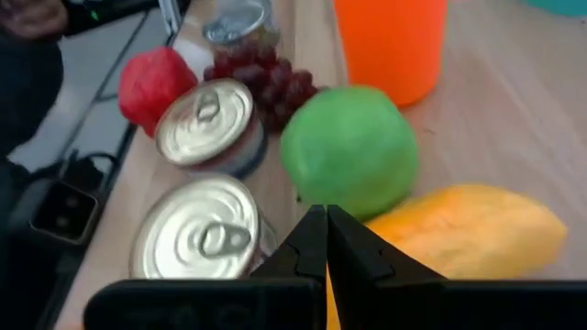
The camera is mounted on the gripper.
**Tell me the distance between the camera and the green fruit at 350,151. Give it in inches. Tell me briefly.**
Its depth is about 5.7 in.

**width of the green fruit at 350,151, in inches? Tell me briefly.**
Roughly 2.6 in.

